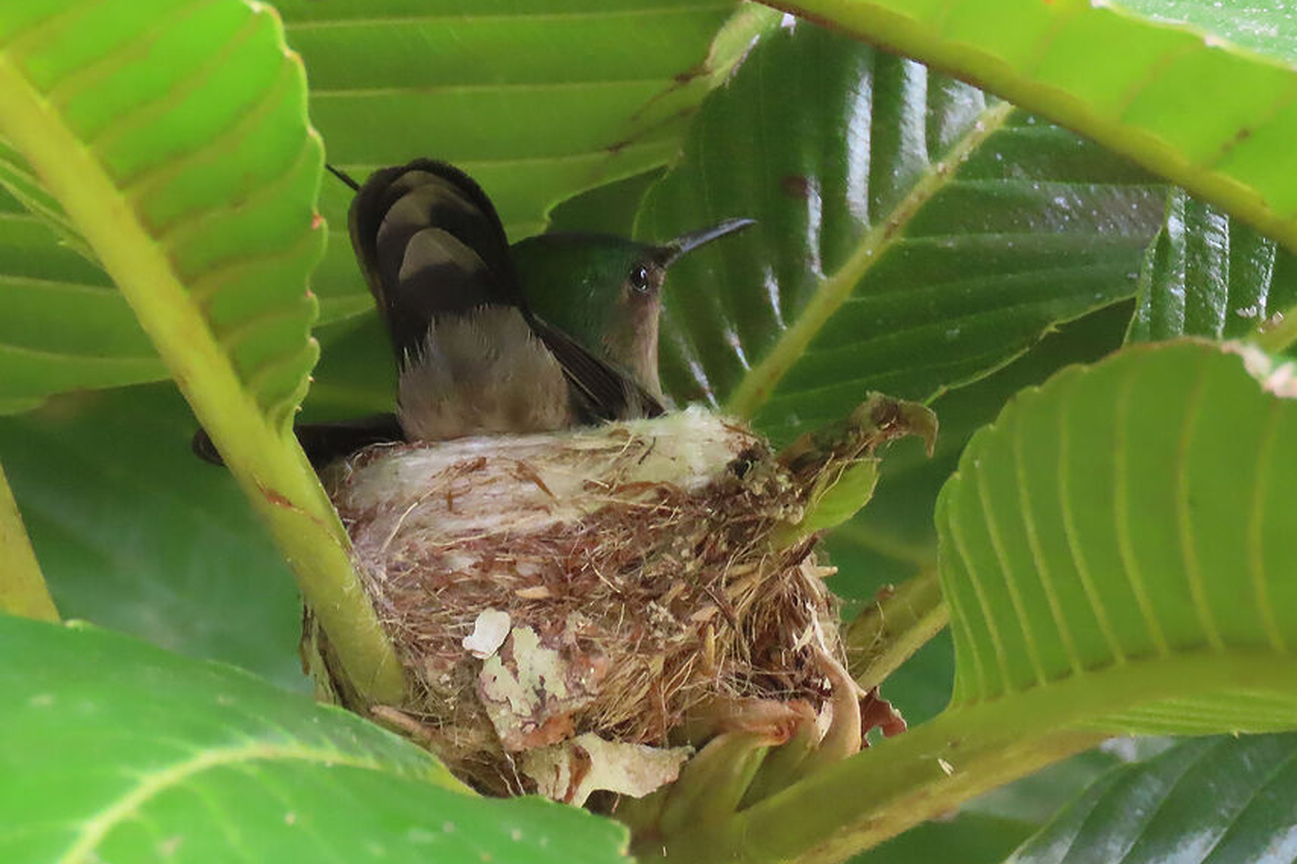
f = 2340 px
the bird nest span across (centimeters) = 5.1
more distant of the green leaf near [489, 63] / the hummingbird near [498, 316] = hummingbird
